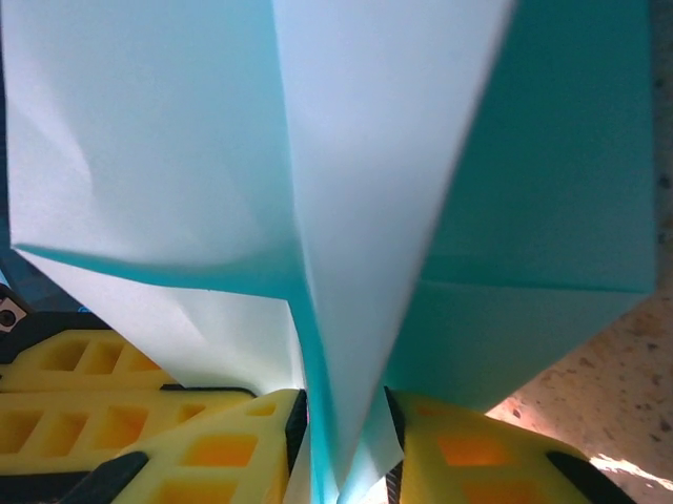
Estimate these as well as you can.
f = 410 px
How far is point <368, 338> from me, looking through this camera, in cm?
7.2 centimeters
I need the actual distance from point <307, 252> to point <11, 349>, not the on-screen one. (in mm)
91 millimeters
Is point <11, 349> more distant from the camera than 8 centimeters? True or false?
true
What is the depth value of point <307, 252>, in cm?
7.3 centimeters
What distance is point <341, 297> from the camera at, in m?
0.072 meters
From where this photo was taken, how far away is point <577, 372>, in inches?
2.9 inches
